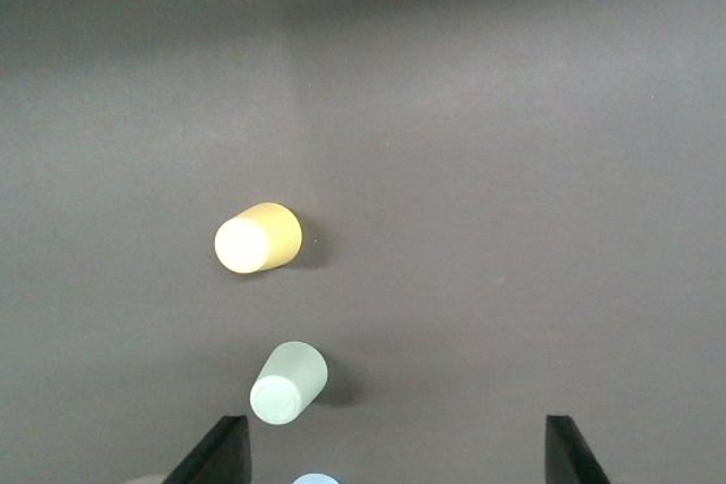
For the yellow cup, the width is 2.6 inches.
